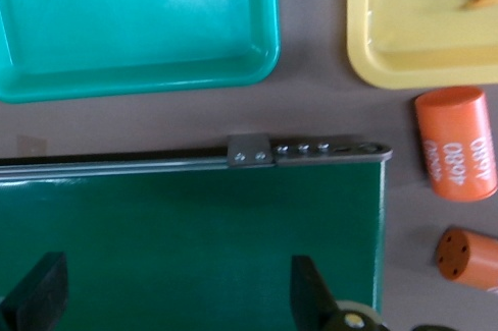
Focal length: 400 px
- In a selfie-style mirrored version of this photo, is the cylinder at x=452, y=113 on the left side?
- yes
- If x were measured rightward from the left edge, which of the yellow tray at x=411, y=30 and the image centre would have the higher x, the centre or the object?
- the object
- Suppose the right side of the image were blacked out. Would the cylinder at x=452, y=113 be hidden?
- yes
